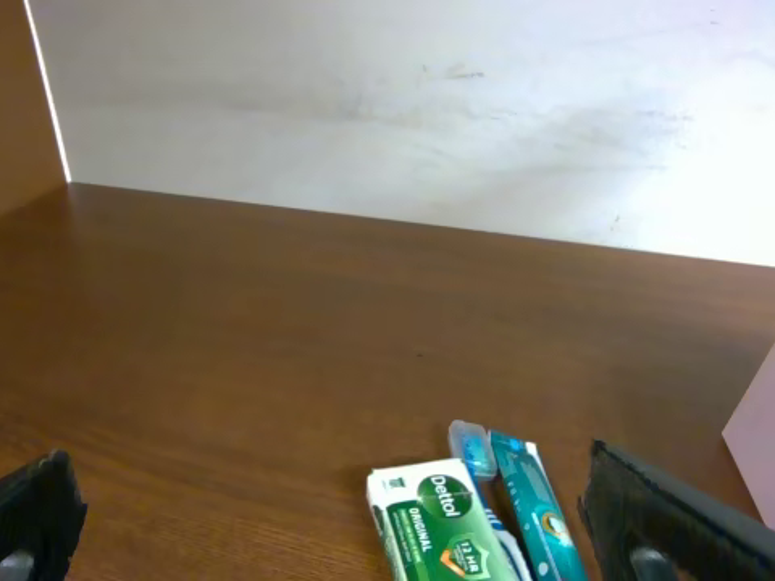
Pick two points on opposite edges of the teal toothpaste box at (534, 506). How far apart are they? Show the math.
Real size ~ 2.2 cm
Edges: (516, 513), (554, 500)
Apparent size = sqrt((554 - 516)**2 + (513 - 500)**2) = 40 px
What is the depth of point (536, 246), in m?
0.59
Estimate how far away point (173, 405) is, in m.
0.36
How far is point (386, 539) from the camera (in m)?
0.25
